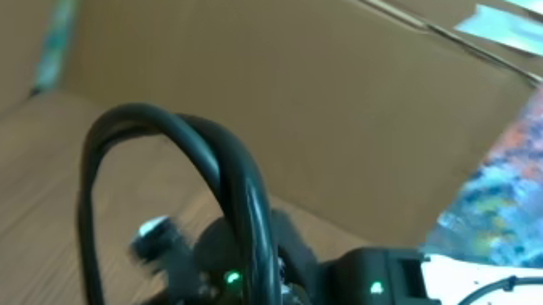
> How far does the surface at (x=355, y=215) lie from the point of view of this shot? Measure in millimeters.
1070 millimeters
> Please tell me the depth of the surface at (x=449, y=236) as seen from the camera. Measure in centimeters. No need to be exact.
106 centimeters
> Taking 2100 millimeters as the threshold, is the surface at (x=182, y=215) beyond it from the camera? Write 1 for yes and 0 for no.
0
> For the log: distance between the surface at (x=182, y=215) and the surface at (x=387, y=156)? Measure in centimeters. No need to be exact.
40 centimeters
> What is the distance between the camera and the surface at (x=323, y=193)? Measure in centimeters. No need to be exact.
106 centimeters
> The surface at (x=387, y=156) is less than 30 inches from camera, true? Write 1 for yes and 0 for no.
0
